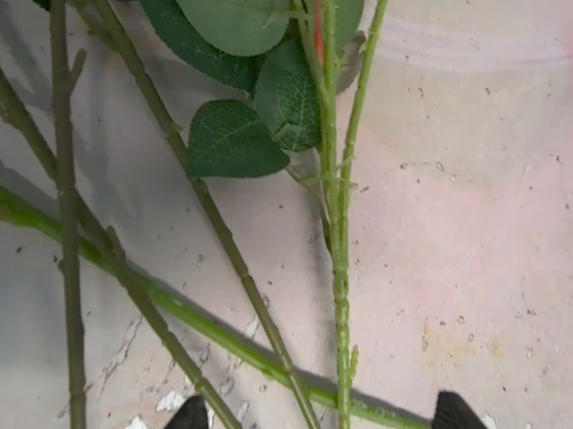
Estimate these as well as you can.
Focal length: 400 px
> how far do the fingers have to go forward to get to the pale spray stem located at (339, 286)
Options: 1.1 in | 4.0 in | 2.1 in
2.1 in
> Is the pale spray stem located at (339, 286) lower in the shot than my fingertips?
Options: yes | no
no
